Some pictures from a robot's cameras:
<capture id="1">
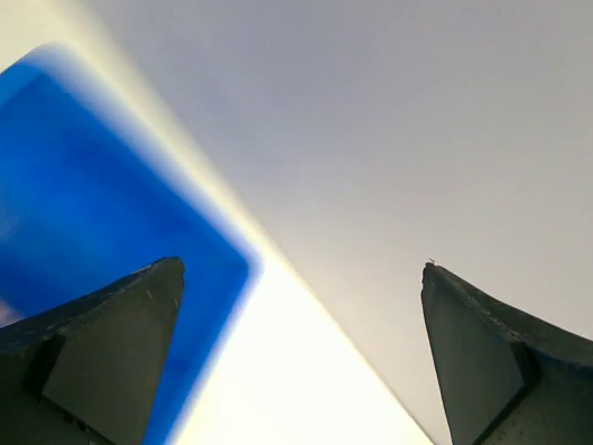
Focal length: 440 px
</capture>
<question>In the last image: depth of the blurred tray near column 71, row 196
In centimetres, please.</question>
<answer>About 30.6 centimetres.</answer>
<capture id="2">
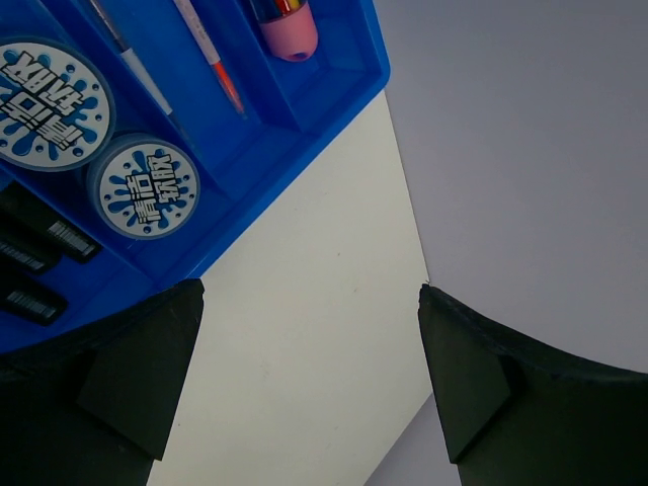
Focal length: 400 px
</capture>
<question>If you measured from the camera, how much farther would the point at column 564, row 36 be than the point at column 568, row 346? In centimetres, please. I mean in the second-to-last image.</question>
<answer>Roughly 13.0 centimetres.</answer>
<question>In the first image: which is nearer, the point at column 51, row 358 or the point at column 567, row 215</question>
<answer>The point at column 51, row 358 is in front.</answer>
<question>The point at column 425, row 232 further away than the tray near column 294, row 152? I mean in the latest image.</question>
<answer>yes</answer>
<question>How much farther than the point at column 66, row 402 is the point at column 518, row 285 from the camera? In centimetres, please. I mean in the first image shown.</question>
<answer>Just about 25.8 centimetres.</answer>
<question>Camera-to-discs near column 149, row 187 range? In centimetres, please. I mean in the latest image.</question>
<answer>Roughly 24.2 centimetres from the viewpoint.</answer>
